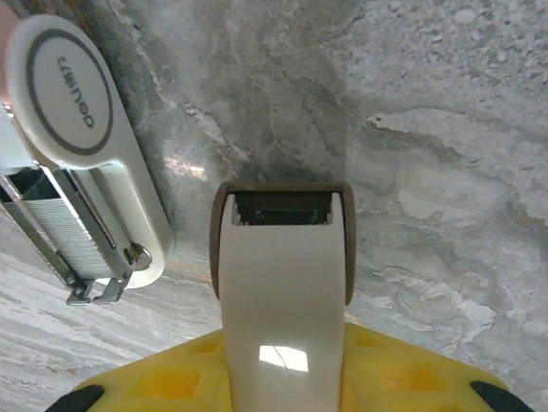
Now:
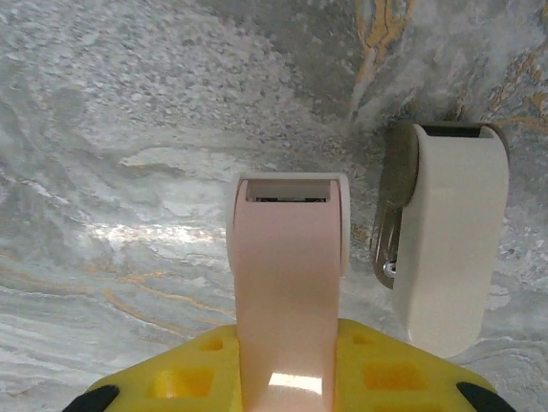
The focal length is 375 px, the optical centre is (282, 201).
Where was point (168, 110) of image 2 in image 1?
[506, 57]
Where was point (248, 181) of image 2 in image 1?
moved
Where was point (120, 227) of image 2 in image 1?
hidden
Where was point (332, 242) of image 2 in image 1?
moved
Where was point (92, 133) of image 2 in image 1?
[352, 61]
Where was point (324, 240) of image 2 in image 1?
moved
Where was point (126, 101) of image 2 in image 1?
[446, 20]
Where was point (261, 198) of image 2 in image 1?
moved
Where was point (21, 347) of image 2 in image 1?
[87, 324]
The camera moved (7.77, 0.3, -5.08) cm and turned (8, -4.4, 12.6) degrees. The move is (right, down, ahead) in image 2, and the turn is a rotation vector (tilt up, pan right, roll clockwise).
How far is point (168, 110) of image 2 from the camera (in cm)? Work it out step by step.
Match in image 1: (506, 57)
Lens distortion: small
With the camera's turn undone = (506, 57) rotated by (-8, 4.4, -12.6) degrees = (502, 62)
Shift in x = 502 - 168 = 334 px
Pixels from centre = 502 - 282 = 220 px
Depth = (focal length * move right - pixels from centre * move ahead) / shift = (375 * 7.77 - 220 * (-5.08)) / 334 = (2913.75 - (-1117.6)) / 334 = 4031.35 / 334 = 12.1 cm
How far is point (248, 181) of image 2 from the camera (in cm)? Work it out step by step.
Match in image 1: it moved, so can't triangulate
Depth: about 8.4 cm
